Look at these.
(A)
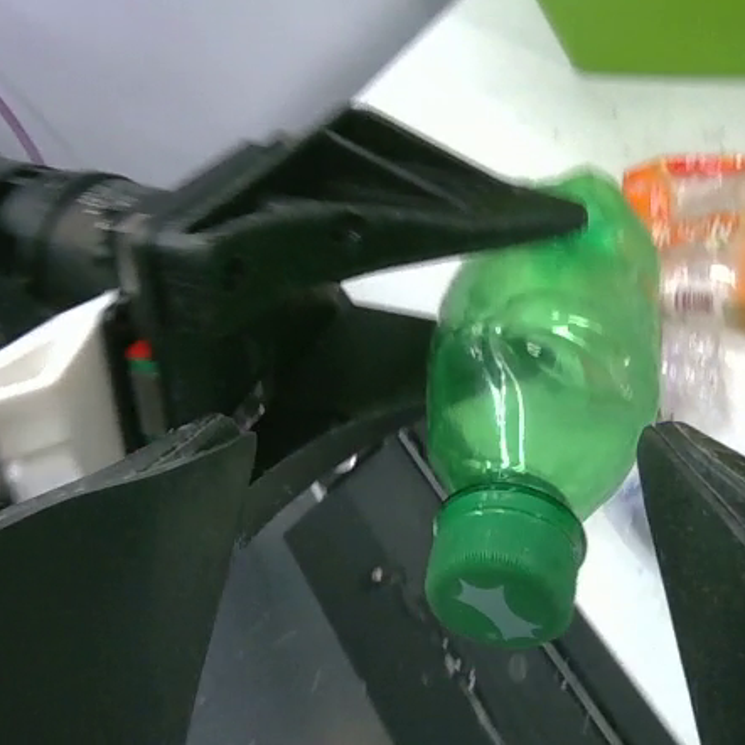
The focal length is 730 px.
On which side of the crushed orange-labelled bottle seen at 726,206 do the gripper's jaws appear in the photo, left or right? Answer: left
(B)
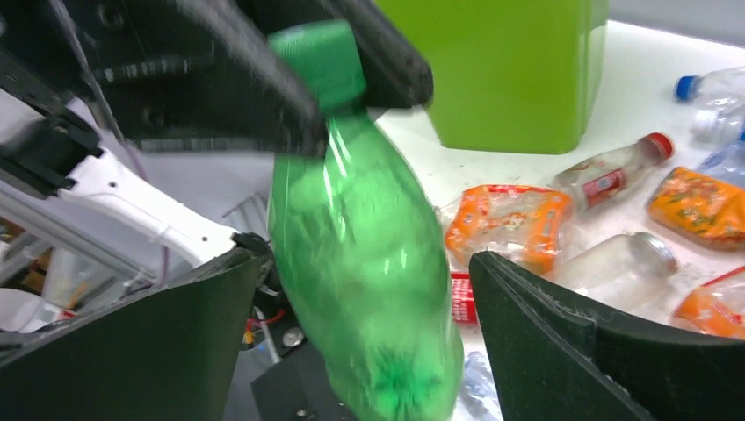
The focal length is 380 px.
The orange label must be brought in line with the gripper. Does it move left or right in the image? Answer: left
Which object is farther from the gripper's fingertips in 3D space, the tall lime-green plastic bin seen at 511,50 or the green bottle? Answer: tall lime-green plastic bin
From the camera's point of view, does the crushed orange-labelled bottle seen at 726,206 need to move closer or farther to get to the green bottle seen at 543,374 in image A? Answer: closer
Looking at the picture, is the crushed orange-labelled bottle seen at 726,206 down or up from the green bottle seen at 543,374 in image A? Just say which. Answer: up
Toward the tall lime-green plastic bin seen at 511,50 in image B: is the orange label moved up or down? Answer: up
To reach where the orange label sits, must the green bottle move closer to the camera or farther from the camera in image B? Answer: farther
